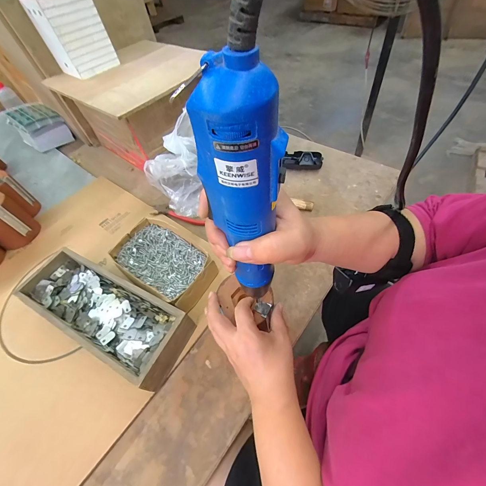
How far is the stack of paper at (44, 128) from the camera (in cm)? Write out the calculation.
Opposite edges: (5, 111), (74, 140)
Physical size ≈ 22.7 cm
Apparent size = √((74 − 5)² + (140 − 111)²) = 75 px
Focal length ≈ 250 px
Depth = focal length × physical size ÷ apparent size = 250 × 22.7 ÷ 75 = 75.7 cm
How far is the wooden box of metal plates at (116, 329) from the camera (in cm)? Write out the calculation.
Opposite edges: (36, 271), (176, 359)
Physical size ≈ 26.5 cm
Apparent size = √((176 − 36)² + (359 − 271)²) = 165 px
Depth = focal length × physical size ÷ apparent size = 250 × 26.5 ÷ 165 = 40.2 cm
